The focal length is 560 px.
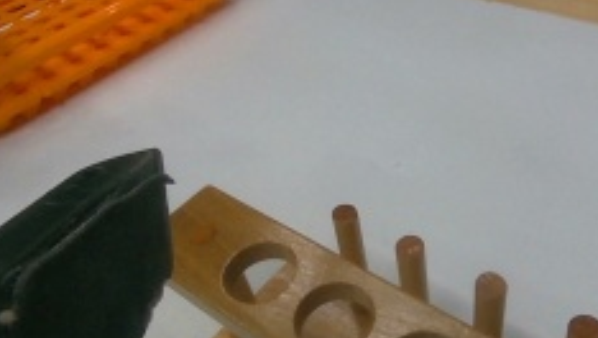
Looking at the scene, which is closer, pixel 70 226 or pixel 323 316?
pixel 70 226

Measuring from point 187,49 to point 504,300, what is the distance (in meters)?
0.364

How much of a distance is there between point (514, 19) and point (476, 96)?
0.102m

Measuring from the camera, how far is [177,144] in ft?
1.227

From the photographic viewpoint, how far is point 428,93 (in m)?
0.358

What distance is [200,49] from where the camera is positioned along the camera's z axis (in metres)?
0.461

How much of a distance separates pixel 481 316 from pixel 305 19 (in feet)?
1.144

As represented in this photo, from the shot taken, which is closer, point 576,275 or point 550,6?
point 576,275

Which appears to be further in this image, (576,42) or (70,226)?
(576,42)

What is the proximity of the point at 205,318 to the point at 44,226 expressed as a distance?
0.211 metres

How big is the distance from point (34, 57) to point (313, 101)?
19.4 centimetres

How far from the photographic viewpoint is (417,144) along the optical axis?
32.5 cm

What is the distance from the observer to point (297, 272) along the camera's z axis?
170 millimetres

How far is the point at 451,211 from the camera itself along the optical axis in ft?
0.927

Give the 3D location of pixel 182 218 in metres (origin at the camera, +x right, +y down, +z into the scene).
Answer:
(-0.038, 0.017, 0.198)

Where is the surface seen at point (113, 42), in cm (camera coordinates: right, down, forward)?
(-14.2, -9.9, 45.3)

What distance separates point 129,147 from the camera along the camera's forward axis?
38.3 cm

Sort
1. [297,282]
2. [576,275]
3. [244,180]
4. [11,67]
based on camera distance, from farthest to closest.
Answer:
[11,67] > [244,180] > [576,275] > [297,282]

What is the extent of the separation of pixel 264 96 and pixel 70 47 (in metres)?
0.148

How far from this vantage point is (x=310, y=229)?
0.972 feet

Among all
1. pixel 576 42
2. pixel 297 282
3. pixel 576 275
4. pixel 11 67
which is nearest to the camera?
pixel 297 282

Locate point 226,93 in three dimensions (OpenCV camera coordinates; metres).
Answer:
(-0.050, -0.054, 0.406)

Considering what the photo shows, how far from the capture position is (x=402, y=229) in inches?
11.10
